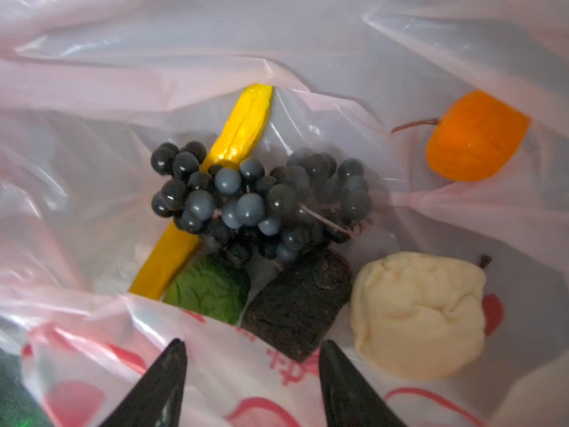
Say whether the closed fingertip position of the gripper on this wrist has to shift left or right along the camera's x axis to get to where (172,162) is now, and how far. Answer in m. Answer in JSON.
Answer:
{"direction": "left", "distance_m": 0.070}

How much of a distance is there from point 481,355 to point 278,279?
146 millimetres

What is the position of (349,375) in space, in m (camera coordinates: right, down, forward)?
(0.019, 0.045, 0.074)

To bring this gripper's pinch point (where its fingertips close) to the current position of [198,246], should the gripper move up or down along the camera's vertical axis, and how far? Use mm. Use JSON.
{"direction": "up", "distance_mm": 27}

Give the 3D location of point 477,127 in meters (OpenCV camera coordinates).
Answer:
(0.112, -0.047, 0.158)

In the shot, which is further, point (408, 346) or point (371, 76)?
point (371, 76)

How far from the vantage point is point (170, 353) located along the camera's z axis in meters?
0.078

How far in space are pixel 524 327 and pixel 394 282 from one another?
10.9cm

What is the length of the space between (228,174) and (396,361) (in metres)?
0.143

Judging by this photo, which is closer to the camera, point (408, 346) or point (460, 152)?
point (408, 346)

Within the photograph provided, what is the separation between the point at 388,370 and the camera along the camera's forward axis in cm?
14.2

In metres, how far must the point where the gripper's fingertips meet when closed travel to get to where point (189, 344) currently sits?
0.082

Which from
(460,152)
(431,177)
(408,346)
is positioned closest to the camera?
(408,346)

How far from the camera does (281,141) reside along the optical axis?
21.1cm

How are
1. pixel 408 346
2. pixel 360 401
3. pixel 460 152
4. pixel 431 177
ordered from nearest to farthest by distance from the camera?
pixel 360 401 < pixel 408 346 < pixel 460 152 < pixel 431 177

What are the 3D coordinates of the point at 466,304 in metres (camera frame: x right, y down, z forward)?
(0.093, 0.045, 0.138)

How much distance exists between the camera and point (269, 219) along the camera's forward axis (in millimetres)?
154

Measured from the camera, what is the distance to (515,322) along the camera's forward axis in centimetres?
18.2

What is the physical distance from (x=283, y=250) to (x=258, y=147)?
95mm

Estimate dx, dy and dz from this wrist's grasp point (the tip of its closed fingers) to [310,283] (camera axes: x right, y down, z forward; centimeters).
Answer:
(2.9, -0.9, 6.3)

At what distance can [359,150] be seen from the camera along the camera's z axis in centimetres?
20.6

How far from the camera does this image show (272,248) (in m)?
0.169

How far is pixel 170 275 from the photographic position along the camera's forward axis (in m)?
0.171

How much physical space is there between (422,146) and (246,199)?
0.146m

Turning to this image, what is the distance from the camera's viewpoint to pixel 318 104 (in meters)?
0.212

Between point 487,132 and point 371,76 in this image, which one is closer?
point 487,132

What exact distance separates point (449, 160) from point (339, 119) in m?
0.084
